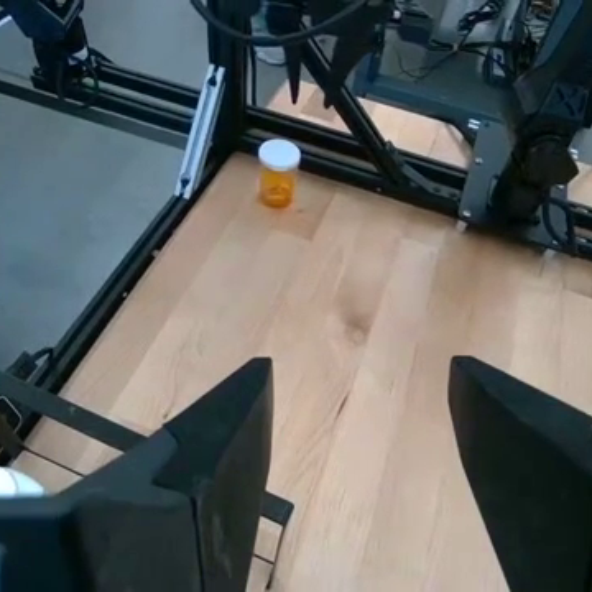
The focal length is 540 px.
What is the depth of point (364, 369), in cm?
51.0
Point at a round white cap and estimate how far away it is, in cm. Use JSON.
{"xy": [278, 153], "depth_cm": 59.0}
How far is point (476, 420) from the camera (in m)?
0.095
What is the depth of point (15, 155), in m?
1.824
